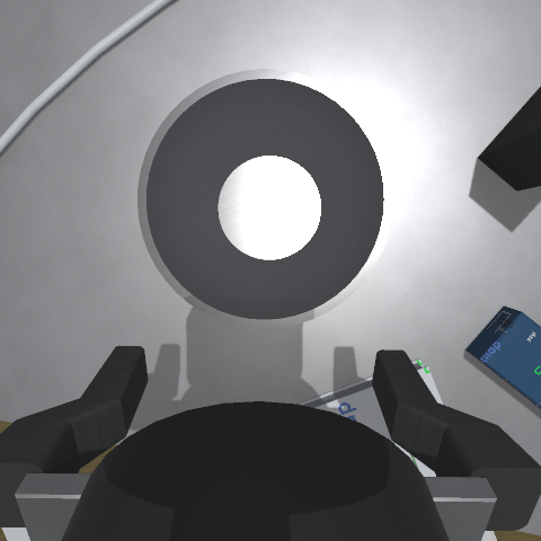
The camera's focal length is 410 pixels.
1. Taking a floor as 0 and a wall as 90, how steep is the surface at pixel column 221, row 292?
About 61 degrees.
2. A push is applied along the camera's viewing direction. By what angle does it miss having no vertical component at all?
About 84 degrees.
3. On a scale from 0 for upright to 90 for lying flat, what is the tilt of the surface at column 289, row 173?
About 90 degrees.
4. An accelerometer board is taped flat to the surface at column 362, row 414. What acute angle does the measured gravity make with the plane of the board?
About 90 degrees.
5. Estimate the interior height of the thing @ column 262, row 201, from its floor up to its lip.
About 36 millimeters.
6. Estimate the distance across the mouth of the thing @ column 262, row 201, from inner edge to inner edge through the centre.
About 101 millimeters.
